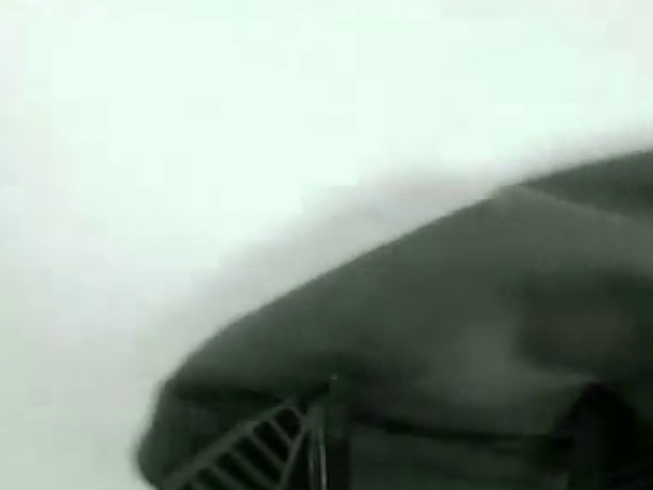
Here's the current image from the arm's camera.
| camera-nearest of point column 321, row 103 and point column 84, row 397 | point column 321, row 103 |
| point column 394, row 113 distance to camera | 137 millimetres |
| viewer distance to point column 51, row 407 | 162 millimetres |
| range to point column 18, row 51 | 144 millimetres |
